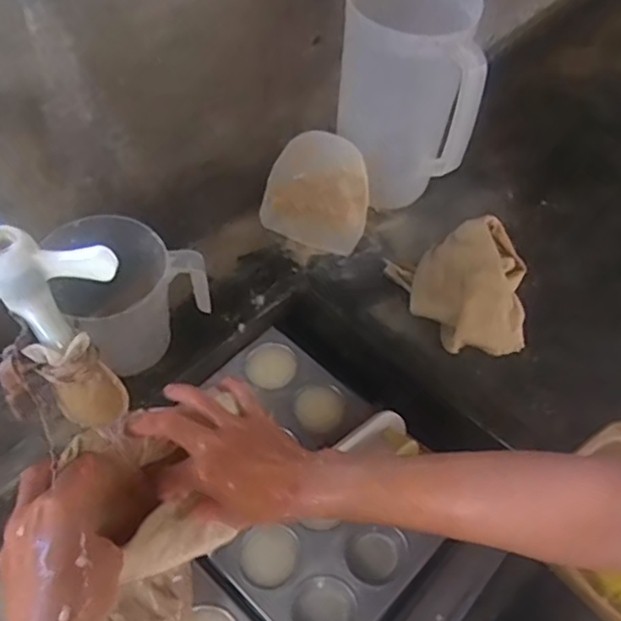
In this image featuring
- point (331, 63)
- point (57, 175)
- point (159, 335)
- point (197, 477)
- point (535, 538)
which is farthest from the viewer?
point (331, 63)

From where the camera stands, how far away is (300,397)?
71.8 cm

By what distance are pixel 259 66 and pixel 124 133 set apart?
180mm

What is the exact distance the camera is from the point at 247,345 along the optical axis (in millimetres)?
744

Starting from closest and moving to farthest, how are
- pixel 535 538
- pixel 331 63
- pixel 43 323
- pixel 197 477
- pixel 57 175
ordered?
pixel 43 323, pixel 535 538, pixel 197 477, pixel 57 175, pixel 331 63

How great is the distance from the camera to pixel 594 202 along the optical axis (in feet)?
2.886

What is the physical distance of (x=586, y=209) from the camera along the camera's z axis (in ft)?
2.867

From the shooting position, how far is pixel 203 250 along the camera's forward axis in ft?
2.644

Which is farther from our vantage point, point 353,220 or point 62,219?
point 353,220

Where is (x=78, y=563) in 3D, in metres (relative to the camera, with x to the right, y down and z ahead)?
(-0.125, 0.137, 0.333)

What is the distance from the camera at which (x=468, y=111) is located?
2.293 feet

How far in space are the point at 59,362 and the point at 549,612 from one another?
49.6cm

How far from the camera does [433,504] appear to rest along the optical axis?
0.394 metres

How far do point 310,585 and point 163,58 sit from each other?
1.736 ft

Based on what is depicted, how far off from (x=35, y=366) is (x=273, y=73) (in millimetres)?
509

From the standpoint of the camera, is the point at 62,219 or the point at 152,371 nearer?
the point at 62,219

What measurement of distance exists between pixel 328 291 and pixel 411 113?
0.751 feet

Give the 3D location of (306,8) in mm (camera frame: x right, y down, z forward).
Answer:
(-4, -333, 697)

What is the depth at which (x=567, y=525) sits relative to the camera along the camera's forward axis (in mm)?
366

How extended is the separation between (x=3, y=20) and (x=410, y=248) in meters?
0.525

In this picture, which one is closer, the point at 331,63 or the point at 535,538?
the point at 535,538

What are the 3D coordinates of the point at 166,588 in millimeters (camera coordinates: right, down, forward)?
(-130, 252, 554)

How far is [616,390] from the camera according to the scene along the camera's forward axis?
69.8 cm
